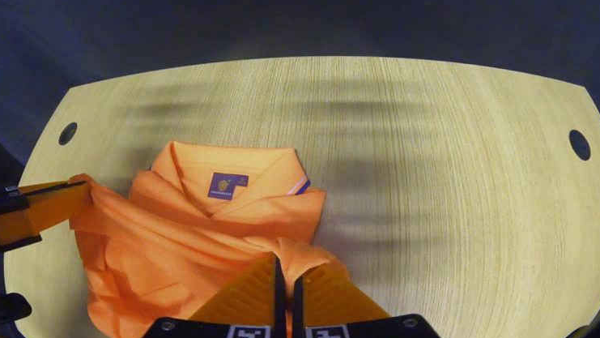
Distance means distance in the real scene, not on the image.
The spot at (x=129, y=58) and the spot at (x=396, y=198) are 44.0 cm apart.
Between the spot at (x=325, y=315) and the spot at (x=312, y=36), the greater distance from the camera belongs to the spot at (x=312, y=36).
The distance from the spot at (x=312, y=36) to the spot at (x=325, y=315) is 31.8 cm.
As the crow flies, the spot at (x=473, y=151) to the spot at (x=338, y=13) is 23.5 cm.
